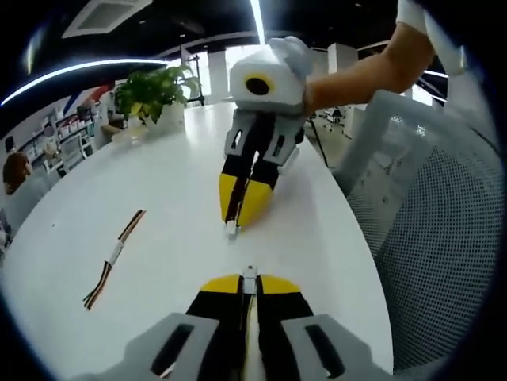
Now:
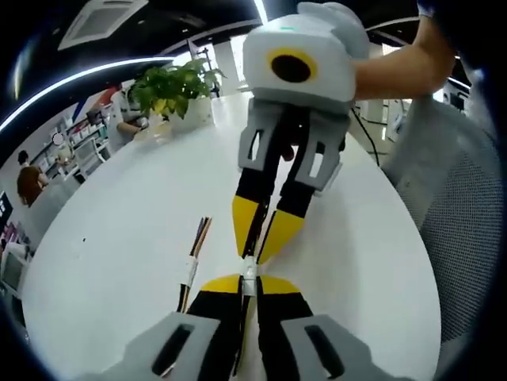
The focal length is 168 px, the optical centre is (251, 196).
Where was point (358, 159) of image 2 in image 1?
[307, 163]
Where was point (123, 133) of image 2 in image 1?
[106, 134]
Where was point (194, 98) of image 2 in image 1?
[169, 104]
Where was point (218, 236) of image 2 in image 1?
[146, 224]
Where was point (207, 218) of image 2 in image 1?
[143, 210]
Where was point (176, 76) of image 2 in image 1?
[154, 81]
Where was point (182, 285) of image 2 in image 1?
[107, 260]
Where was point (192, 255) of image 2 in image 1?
[121, 237]
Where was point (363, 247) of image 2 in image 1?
[278, 249]
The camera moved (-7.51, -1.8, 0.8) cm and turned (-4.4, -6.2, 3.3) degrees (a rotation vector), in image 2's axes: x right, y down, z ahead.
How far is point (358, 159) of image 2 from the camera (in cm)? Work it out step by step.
In image 1: (307, 163)
Lens distortion: too large to triangulate
Depth ~ 27.2 cm
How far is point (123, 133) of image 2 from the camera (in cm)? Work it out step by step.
In image 1: (106, 134)
Lens distortion: too large to triangulate
Depth ~ 105.1 cm
